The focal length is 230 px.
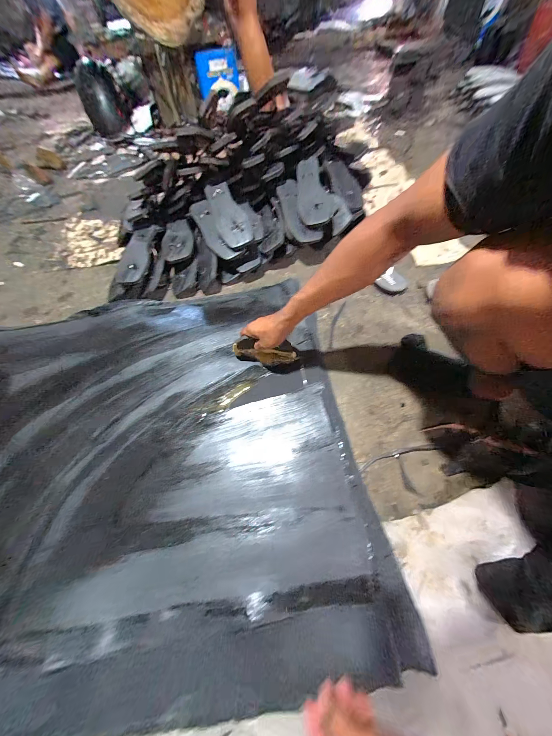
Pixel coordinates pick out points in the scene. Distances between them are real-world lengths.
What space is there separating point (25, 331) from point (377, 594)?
1043 millimetres

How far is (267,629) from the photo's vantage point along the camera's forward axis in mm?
339

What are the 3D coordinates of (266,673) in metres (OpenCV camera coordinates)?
(-0.014, 0.416, 0.317)

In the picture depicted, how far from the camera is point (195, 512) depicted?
431 millimetres

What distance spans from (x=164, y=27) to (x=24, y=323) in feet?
3.728

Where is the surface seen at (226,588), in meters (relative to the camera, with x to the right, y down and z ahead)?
(-0.079, 0.350, 0.370)

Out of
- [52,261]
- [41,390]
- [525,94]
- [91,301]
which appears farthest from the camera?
[52,261]

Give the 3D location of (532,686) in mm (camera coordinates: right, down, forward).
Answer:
(343, 427, 313)

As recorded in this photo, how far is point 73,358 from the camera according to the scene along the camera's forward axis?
0.623m

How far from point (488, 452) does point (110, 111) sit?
2474 millimetres

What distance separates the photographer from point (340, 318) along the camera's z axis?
2.102 ft

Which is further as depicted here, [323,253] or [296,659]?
[323,253]

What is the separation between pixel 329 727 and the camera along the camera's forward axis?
259 mm

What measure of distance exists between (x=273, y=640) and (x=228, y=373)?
46.2 centimetres

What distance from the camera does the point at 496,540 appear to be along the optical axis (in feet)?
1.290

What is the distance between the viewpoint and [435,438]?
0.482 metres

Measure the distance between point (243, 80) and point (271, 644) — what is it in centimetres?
237.9

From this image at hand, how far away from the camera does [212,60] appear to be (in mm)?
1272

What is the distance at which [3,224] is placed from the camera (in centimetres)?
100.4

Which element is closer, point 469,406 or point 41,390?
point 469,406

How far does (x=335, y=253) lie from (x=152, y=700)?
66.4 cm

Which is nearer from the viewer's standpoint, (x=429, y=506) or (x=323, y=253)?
(x=429, y=506)

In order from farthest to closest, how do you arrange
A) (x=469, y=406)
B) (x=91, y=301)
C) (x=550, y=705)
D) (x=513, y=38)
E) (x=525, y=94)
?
(x=513, y=38) > (x=91, y=301) > (x=469, y=406) > (x=550, y=705) > (x=525, y=94)
